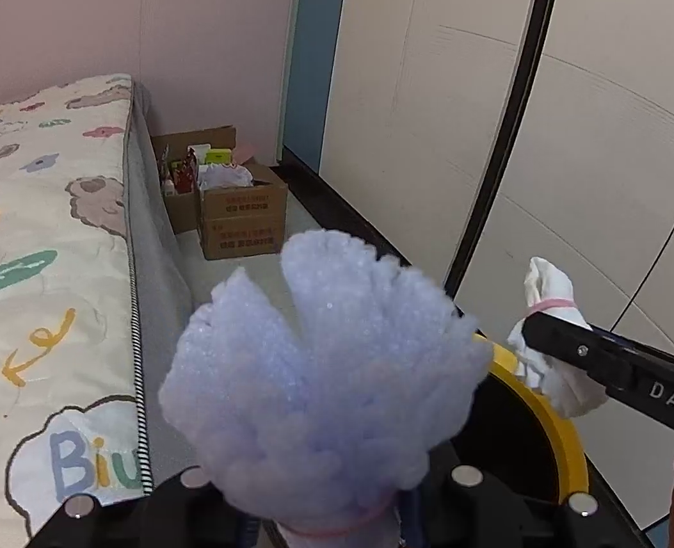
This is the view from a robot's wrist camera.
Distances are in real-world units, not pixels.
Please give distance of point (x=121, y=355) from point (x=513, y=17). About 85.1 cm apart.
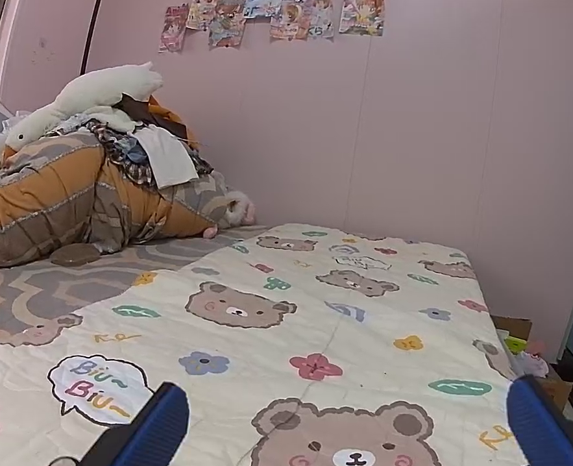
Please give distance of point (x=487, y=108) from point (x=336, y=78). About 71.2 cm apart.
